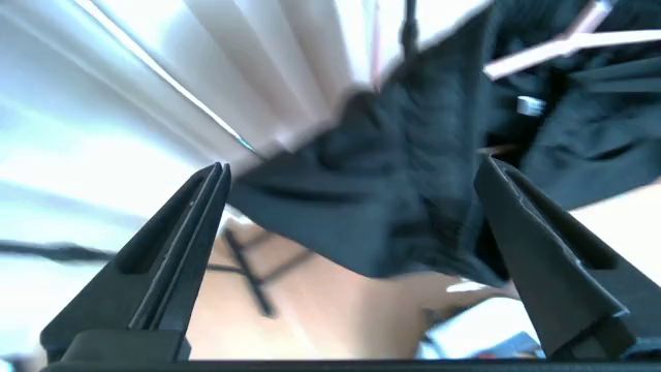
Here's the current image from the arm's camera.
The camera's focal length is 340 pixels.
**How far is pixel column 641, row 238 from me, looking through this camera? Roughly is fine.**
Pixel column 641, row 238 sits about 107 centimetres away.

